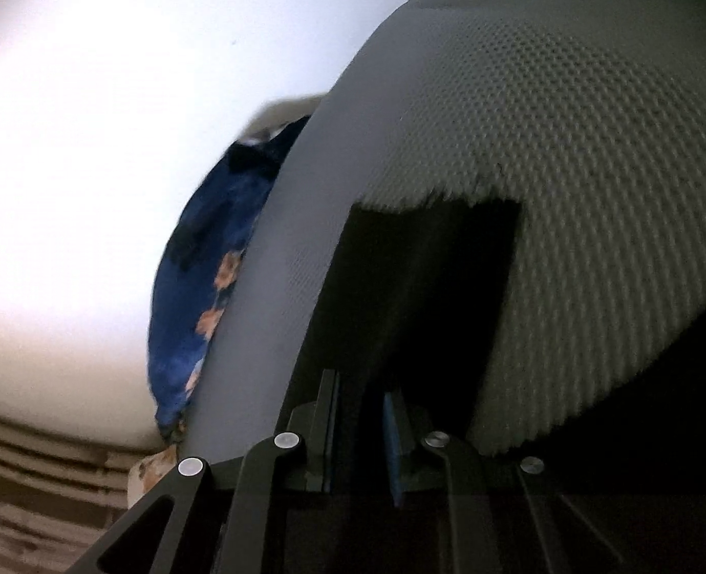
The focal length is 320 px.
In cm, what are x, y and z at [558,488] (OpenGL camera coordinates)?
(4.9, -4.8, -5.2)

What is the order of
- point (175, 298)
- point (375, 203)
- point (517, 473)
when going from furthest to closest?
point (175, 298)
point (375, 203)
point (517, 473)

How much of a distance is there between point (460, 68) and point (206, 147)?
0.322 meters

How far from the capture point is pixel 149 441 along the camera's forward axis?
90.6 centimetres

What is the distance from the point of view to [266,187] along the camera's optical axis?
335 mm

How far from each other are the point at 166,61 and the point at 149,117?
0.075 metres

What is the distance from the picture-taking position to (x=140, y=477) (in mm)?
756

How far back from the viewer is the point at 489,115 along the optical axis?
4.86 inches

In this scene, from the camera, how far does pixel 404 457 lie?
2.76 inches

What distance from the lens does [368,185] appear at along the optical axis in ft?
0.635

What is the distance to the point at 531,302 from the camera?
0.097 m

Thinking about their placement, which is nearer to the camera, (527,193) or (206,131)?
(527,193)

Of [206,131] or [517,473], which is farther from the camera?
[206,131]

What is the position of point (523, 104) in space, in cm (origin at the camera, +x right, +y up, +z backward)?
(7.5, 8.2, -10.9)

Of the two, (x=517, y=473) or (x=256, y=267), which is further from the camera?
(x=256, y=267)

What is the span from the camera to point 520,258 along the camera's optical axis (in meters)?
0.103

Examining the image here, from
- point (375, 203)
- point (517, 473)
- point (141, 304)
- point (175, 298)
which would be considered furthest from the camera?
point (141, 304)

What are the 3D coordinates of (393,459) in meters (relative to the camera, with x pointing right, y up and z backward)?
(0.010, -0.044, -0.072)

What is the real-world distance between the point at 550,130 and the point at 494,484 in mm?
125

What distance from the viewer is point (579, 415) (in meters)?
0.072

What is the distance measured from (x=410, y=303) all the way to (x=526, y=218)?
5.7 cm

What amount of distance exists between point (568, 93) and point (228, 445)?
1.450ft

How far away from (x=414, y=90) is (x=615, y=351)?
184 mm
